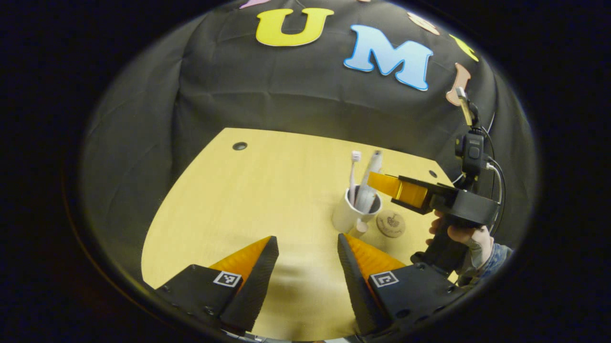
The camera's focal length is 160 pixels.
### In this picture, how far from the camera is the pale wooden tabletop at 267,190?
413 mm

### What distance separates point 261,171 from the camera?
470 mm

### For this image, determine the depth of the round wooden coaster at 391,224.
360 mm

### How far is it from the round wooden coaster at 391,224 over to the pale wooden tabletop at 267,190?
366 mm

### In this picture, how far from the camera is point 340,152?
606 mm

### Compute the depth of point 391,87 in camera coordinates.
476 mm

### What's the distance from my viewpoint to point 405,149?
673 mm

### Is the camera closer to point 265,92 than to point 206,167?
No

